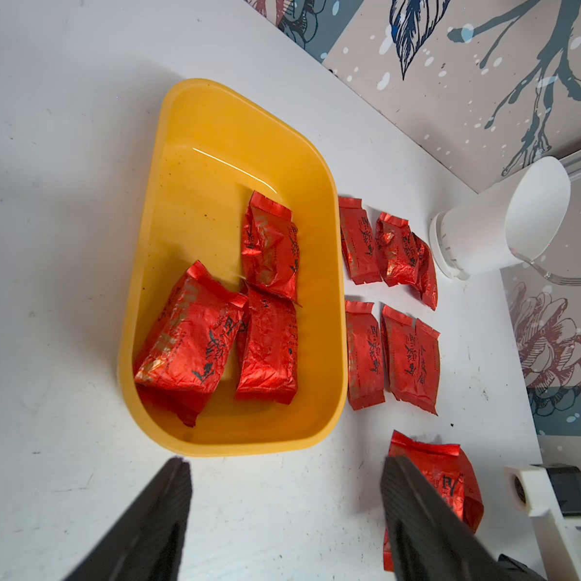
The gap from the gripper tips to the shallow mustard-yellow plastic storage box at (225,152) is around 10.7 inches.
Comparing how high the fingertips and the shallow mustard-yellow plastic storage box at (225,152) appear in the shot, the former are lower.
